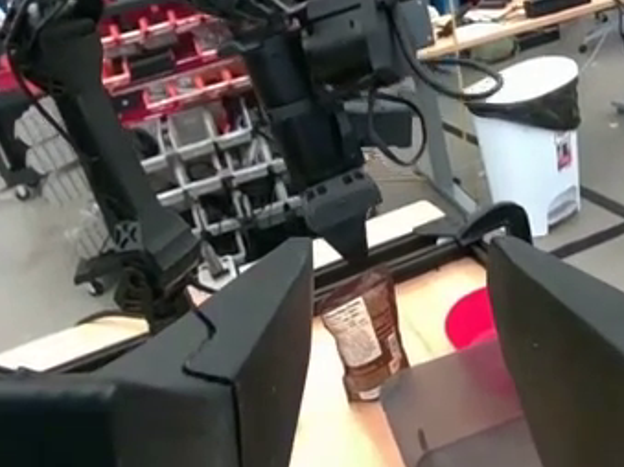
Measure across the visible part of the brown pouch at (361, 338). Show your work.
Real span: about 5.8 cm
Edges: (337, 347), (398, 326)
Span in the image = sqrt((398 - 337)^2 + (347 - 326)^2) = 65 px
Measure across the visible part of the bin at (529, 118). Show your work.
Real span: about 36.4 cm
Edges: (481, 149), (576, 145)
Span in the image = sqrt((576 - 481)^2 + (149 - 145)^2) = 95 px
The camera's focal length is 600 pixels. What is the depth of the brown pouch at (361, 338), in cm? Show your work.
Depth = focal length * real span / span in the image = 600 * 5.8 / 65 = 53.5 cm
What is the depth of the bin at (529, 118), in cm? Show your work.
Depth = focal length * real span / span in the image = 600 * 36.4 / 95 = 229.9 cm
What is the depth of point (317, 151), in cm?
46.9
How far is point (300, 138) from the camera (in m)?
0.464
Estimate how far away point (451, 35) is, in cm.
237.8
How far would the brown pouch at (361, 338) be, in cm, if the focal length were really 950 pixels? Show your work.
Depth = focal length * real span / span in the image = 950 * 5.8 / 65 = 84.8 cm
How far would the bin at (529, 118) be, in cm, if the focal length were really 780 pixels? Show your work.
Depth = focal length * real span / span in the image = 780 * 36.4 / 95 = 298.9 cm
